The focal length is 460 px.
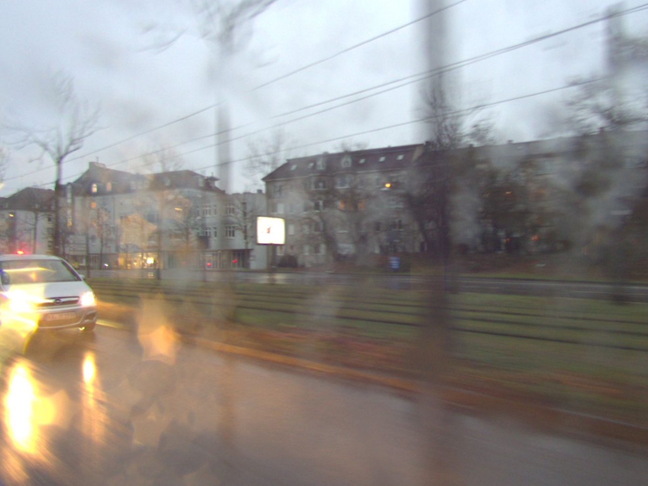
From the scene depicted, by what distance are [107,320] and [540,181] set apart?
139 ft

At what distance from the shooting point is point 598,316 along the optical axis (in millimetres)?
10079

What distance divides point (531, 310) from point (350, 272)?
26.6 meters

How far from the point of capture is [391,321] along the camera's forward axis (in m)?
9.79

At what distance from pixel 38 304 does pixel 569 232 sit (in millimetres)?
28229

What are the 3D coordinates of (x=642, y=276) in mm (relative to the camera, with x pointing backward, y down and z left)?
(-21681, 1593, -15547)

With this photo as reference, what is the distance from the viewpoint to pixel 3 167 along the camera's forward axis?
2406 cm

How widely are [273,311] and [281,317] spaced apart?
1.61 meters

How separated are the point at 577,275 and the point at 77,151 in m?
24.8

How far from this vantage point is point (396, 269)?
3379 cm

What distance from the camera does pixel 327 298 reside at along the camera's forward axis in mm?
16105

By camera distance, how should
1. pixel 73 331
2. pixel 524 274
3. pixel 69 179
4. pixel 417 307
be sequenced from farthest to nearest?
pixel 69 179, pixel 524 274, pixel 417 307, pixel 73 331

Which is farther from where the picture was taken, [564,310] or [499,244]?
[499,244]

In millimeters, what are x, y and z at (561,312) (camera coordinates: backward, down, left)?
(-10846, 1630, -5745)

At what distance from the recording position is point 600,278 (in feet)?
76.5

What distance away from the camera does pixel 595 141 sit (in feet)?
75.4

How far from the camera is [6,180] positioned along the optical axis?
23.3m

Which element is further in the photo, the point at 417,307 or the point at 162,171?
the point at 162,171

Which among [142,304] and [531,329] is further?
[142,304]

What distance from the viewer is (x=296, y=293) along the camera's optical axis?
18.9 m

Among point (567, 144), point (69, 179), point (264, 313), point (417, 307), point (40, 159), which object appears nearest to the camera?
point (264, 313)

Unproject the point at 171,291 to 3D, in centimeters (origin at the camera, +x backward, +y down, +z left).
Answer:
(-2161, 215, 694)

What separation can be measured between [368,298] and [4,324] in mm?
10175
